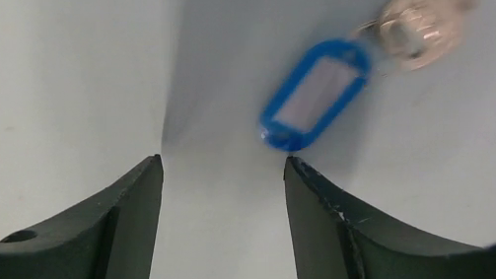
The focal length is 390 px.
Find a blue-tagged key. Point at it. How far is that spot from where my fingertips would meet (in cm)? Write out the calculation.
Where the fingertips would meet: pixel (223, 162), depth: about 14.9 cm
Blue-tagged key: pixel (332, 72), depth: about 13.1 cm
Forward = object depth - fingertip depth = 13.1 - 14.9 = -1.8 cm
Right of the fingertips: about 3.7 cm
Down from the fingertips: about -3.3 cm
Total distance = sqrt(forward^2 + right^2 + down^2) = sqrt((-1.8)^2 + 3.7^2 + (-3.3)^2) = 5.3 cm
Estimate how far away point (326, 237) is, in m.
0.08
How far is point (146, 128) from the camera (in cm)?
15.7
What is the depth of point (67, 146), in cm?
16.8
